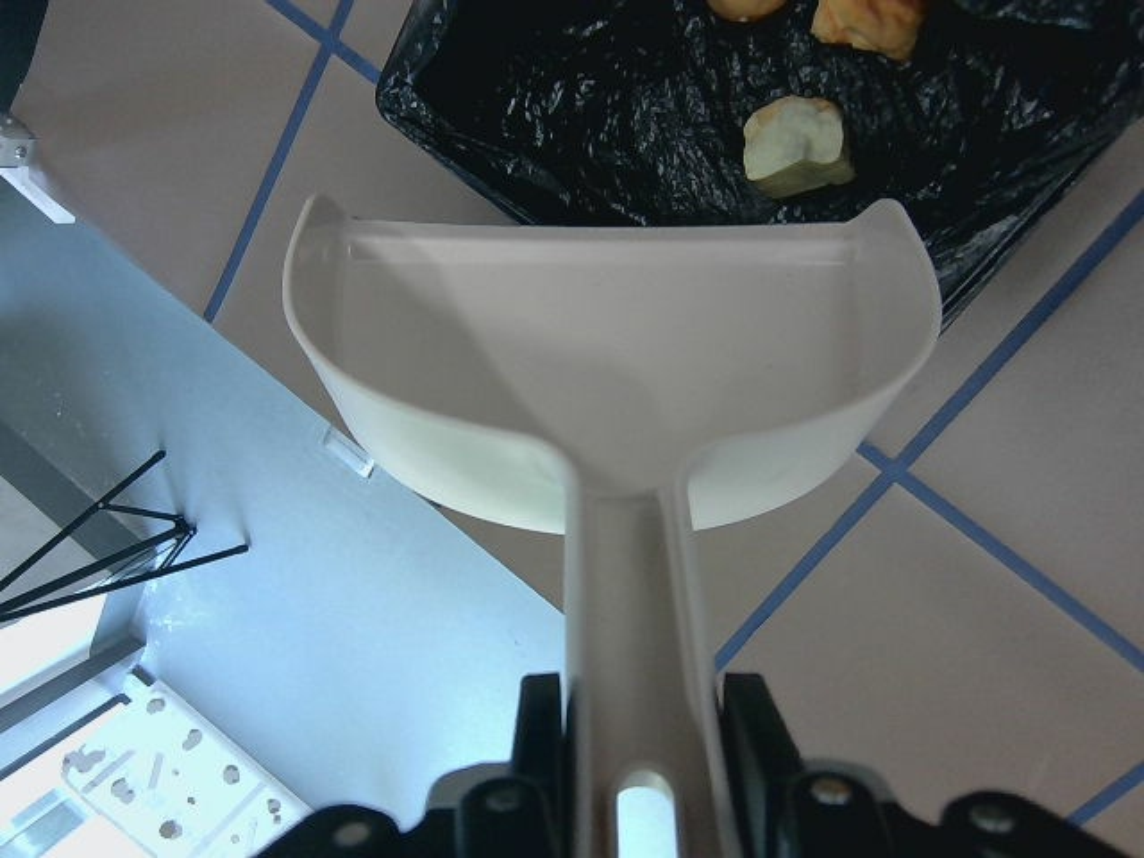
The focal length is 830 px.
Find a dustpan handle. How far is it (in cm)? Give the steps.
Location: (640, 705)
Edges: (570, 676), (711, 673)
Size in the image = √((711 − 570)² + (676 − 673)²) = 141 px
Real size ≈ 2.6 cm
Distance = focal length × real size / size in the image = 830 × 2.6 / 141 = 15.3 cm
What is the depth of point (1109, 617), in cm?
49.7
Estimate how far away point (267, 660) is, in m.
2.057
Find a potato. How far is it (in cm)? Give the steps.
Location: (796, 134)
Edges: (745, 156), (842, 133)
Size in the image = √((842 − 745)² + (156 − 133)²) = 100 px
Real size ≈ 5.4 cm
Distance = focal length × real size / size in the image = 830 × 5.4 / 100 = 44.8 cm
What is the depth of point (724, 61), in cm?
48.3
